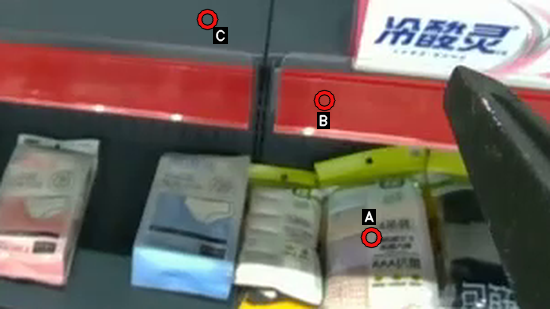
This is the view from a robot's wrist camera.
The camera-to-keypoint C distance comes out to 388 mm.
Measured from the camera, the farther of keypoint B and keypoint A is keypoint A.
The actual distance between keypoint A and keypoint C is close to 418 mm.
